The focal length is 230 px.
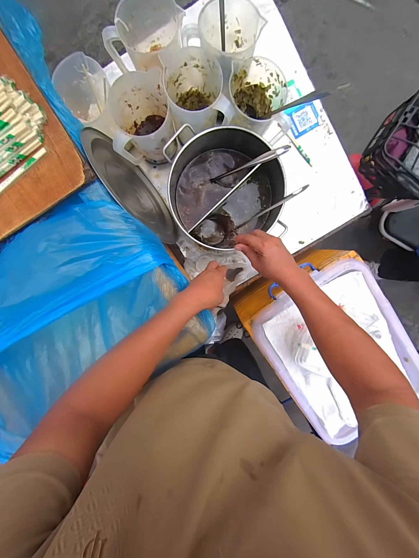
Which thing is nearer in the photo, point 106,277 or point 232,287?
point 106,277

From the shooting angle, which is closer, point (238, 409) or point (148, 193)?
point (238, 409)

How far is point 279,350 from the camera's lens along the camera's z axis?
65.6 cm

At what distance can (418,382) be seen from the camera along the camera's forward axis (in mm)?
675

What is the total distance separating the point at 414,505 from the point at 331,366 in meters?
0.22

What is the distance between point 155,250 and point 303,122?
64.5cm

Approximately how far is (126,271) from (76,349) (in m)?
0.25

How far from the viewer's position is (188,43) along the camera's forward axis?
52.6 cm

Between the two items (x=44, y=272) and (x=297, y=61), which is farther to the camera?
(x=297, y=61)

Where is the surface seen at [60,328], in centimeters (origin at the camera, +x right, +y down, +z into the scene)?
(-35.5, 11.8, 54.6)

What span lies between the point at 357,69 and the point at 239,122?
4.801 feet

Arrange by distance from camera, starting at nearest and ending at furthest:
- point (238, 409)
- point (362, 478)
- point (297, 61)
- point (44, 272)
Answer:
1. point (362, 478)
2. point (238, 409)
3. point (44, 272)
4. point (297, 61)

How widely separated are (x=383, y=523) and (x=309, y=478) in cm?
6.1

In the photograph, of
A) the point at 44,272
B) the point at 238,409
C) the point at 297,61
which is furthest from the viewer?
the point at 297,61

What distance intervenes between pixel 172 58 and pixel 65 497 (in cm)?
78.4

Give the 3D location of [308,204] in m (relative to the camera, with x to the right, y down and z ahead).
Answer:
(0.328, -0.247, 0.755)

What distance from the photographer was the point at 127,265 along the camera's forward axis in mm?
450

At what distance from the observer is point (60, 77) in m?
0.52

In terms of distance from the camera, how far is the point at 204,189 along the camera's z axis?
2.259 ft

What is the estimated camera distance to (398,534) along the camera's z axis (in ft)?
0.61

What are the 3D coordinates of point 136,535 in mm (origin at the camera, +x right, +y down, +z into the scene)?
(-58, 205, 183)

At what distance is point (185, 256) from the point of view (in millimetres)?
770

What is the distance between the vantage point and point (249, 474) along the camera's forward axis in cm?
27.0
